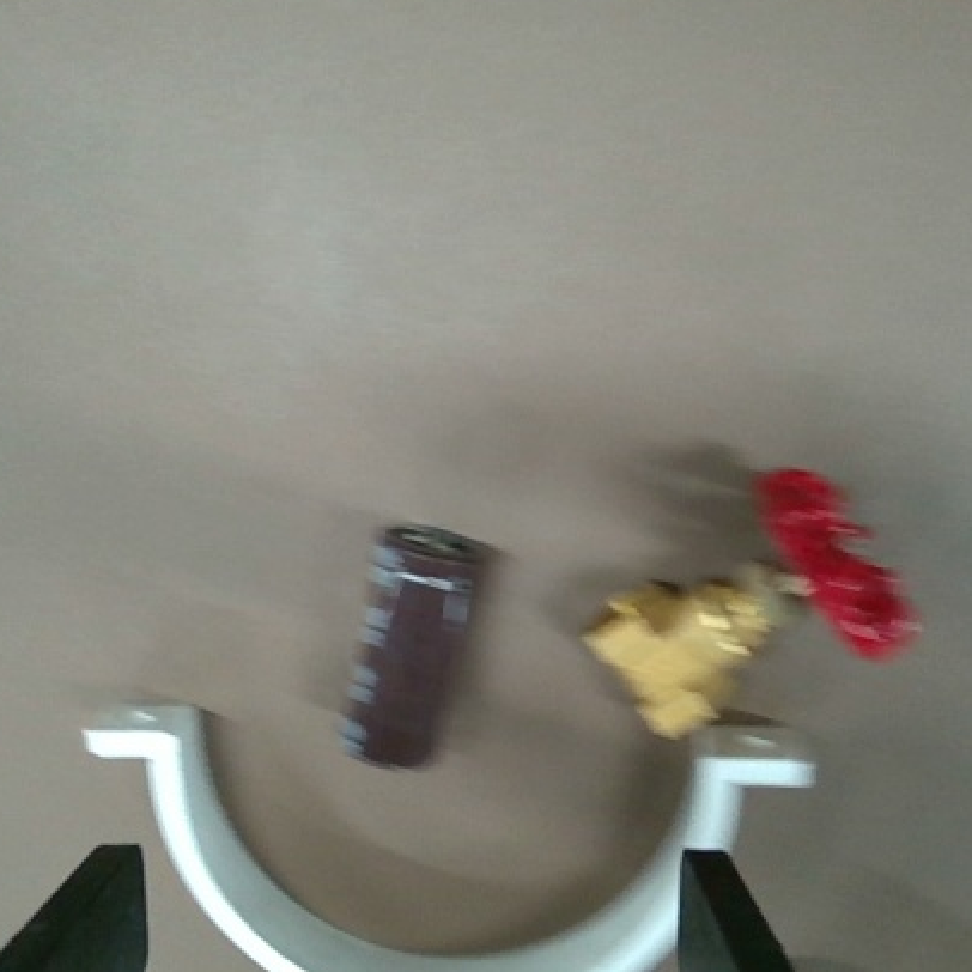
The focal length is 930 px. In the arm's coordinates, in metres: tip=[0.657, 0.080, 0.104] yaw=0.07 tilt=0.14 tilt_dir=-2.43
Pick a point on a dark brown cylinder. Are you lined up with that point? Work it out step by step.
Dark brown cylinder: pixel (415, 642)
Where the gripper would land: (476, 697)
Gap right in the image ≈ -0.013 m
Gap up in the image ≈ 0.023 m
Image right, in the arm's axes = (cos(yaw), sin(yaw)) = (cos(0.07), sin(0.07)) = (0.998, 0.070)
Image up, in the arm's axes = (-sin(yaw), cos(yaw)) = (-0.070, 0.998)
Move = gap right · image right + gap up · image up = -0.013 · (0.998, 0.070) + 0.023 · (-0.070, 0.998) = (-0.015, 0.022) m
New position = tip + move = (0.657, 0.080) + (-0.015, 0.022) = (0.642, 0.102) m
Distance to move = √((-0.015)² + 0.022²) = 0.027 m
Lined up (within 0.02 m)? 0.027 ≥ 0.02, so no
